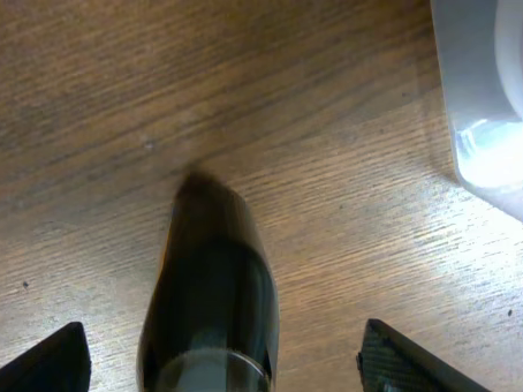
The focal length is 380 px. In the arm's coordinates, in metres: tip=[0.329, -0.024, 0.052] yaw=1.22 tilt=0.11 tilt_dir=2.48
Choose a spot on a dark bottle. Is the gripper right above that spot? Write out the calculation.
Dark bottle: pixel (207, 356)
Where the gripper would land: (221, 236)
Gap right in the picture ≈ -0.004 m
Gap up in the picture ≈ 0.013 m (as if seen from straight overhead; perspective puts the point's pixel below the landing spot)
Picture right, in the arm's axes = (cos(yaw), sin(yaw)) = (cos(1.22), sin(1.22)) = (0.344, 0.939)
Picture up, in the arm's axes = (-sin(yaw), cos(yaw)) = (-0.939, 0.344)
Move = gap right × picture right + gap up × picture up = -0.004 × (0.344, 0.939) + 0.013 × (-0.939, 0.344) = (-0.014, 0.001) m
New position = tip + move = (0.329, -0.024) + (-0.014, 0.001) = (0.315, -0.023) m
Distance to move = √((-0.014)² + 0.001²) = 0.014 m
Lined up (within 0.02 m)? 0.014 < 0.02, so yes
